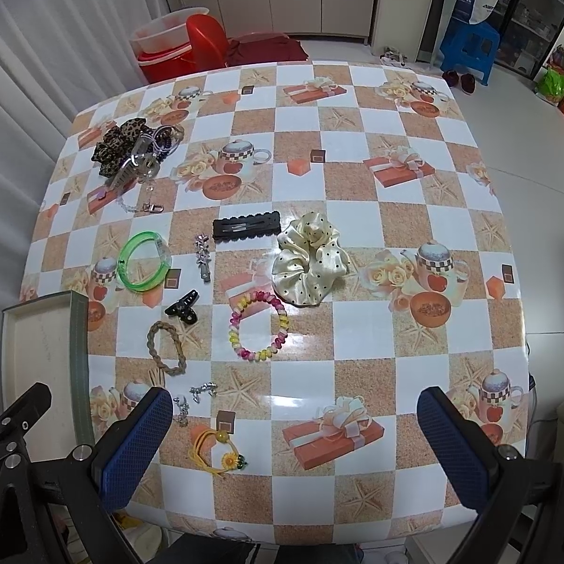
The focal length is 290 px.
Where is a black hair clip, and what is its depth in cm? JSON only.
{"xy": [247, 226], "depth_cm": 33.0}
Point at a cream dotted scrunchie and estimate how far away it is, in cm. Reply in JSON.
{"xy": [311, 261], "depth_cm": 30.8}
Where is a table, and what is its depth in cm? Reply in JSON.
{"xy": [395, 222], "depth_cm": 33.0}
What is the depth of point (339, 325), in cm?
30.6
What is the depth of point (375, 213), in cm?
33.3
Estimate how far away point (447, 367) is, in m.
0.289
